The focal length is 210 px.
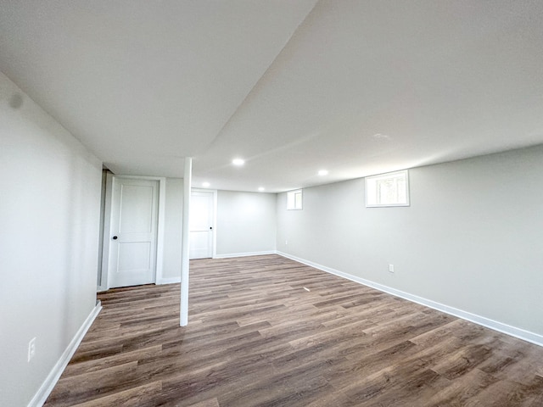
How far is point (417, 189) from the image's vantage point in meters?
3.51

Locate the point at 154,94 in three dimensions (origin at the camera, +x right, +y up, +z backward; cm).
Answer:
(-74, 69, -133)

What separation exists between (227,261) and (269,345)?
13.7 ft

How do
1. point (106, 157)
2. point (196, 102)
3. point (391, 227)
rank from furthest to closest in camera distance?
1. point (391, 227)
2. point (106, 157)
3. point (196, 102)

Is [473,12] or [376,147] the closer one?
[473,12]

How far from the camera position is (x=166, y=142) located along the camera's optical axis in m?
2.30

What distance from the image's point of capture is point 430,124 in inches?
74.0

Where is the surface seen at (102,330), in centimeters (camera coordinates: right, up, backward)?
(-204, -153, -254)

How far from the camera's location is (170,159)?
2998 mm

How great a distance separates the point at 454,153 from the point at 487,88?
1693 millimetres

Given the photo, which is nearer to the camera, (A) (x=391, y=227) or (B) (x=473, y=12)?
(B) (x=473, y=12)

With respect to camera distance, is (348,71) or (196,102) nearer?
(348,71)

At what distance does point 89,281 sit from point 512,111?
471 centimetres

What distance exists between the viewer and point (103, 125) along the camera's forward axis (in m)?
1.85

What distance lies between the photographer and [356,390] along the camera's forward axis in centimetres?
172

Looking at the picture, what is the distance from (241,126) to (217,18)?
1202mm

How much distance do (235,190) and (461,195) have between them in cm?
554

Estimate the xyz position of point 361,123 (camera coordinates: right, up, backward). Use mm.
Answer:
(806, 715, -1878)

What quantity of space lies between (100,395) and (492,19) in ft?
10.7

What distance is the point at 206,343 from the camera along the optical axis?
2312 mm

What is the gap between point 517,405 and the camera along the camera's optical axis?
160 centimetres

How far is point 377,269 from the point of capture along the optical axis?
4.08m

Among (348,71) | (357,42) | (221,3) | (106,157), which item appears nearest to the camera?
(221,3)
